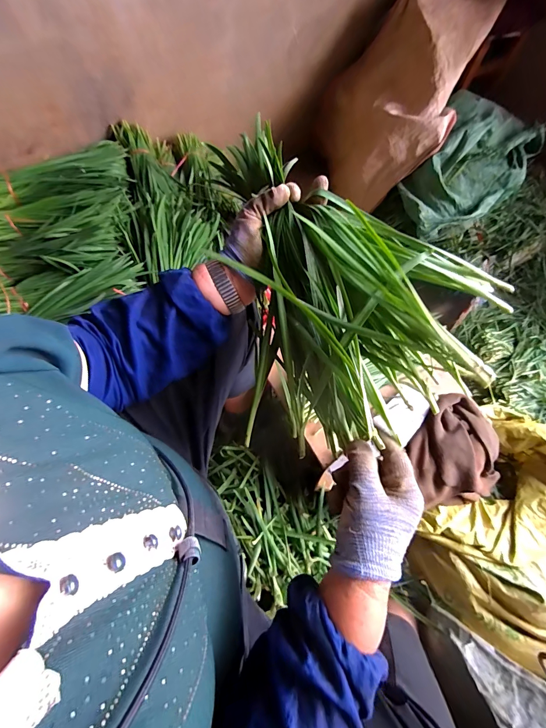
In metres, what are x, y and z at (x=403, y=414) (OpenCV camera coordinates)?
(0.259, 0.098, 0.659)

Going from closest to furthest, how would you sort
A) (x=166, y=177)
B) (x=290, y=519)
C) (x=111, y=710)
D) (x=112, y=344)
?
1. (x=111, y=710)
2. (x=112, y=344)
3. (x=290, y=519)
4. (x=166, y=177)

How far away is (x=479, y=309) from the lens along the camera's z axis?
43.15 inches

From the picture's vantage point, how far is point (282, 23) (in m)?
0.97

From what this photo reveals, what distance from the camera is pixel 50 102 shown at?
3.043 ft

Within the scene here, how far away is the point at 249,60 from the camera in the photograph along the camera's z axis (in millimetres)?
1022

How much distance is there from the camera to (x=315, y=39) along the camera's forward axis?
105.0cm

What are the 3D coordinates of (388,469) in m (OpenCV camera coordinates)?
(0.113, 0.102, 0.328)

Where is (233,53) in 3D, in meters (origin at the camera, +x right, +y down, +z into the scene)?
(-0.124, -0.965, 0.988)

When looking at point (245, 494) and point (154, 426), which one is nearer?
point (154, 426)

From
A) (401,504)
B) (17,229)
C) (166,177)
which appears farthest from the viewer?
(166,177)

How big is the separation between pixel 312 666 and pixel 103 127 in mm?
1344

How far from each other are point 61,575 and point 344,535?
0.711 feet

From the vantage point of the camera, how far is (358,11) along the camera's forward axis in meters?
1.03

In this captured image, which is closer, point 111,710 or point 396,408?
point 111,710

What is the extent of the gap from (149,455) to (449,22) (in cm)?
134.2

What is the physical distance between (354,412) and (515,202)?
111.5 centimetres

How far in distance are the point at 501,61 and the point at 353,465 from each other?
1436 millimetres

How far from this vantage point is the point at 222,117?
112.1 cm

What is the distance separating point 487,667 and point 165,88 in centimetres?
150.1

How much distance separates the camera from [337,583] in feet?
0.97

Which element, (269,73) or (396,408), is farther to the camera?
(269,73)

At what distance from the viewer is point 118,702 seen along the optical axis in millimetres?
184
